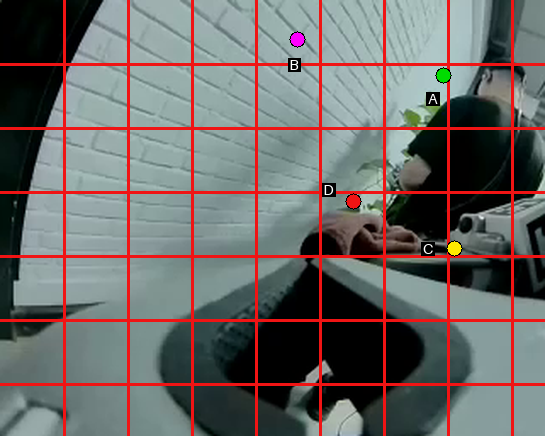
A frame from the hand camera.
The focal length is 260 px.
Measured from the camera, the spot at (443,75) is 163.5 centimeters away.
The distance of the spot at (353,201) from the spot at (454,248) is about 163.8 centimeters.
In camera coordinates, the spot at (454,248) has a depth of 22.1 centimeters.
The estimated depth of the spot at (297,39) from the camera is 62.4 centimeters.
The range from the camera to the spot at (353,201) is 180.0 centimeters.
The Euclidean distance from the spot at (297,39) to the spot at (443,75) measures 183.7 centimeters.
